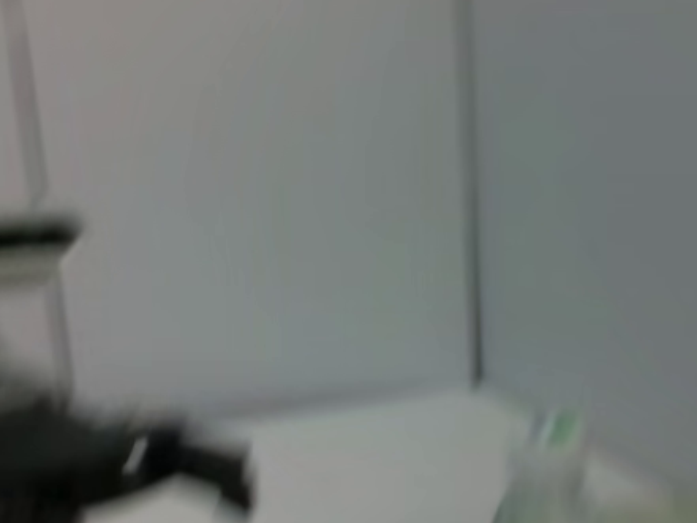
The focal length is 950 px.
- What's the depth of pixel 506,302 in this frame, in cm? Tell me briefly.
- Pixel 506,302 lies at roughly 88.6 centimeters from the camera.
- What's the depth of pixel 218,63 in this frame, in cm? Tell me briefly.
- Pixel 218,63 lies at roughly 89.3 centimeters from the camera.
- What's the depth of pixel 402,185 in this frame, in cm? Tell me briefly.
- Pixel 402,185 lies at roughly 95.5 centimeters from the camera.
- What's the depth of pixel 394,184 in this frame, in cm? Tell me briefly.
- Pixel 394,184 lies at roughly 95.3 centimeters from the camera.
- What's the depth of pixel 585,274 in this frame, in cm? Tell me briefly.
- Pixel 585,274 lies at roughly 76.2 centimeters from the camera.
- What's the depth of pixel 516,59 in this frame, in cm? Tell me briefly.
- Pixel 516,59 lies at roughly 82.5 centimeters from the camera.
